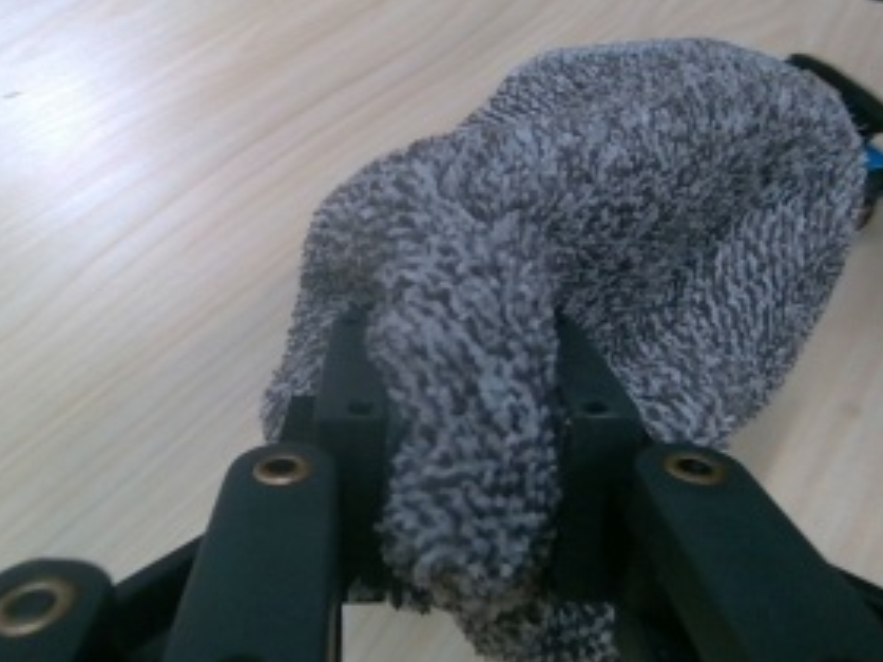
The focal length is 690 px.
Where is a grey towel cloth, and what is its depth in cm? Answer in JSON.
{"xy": [631, 201], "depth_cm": 10.0}
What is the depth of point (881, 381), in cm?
21.4
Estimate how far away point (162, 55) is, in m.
0.30
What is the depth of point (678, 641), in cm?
6.6
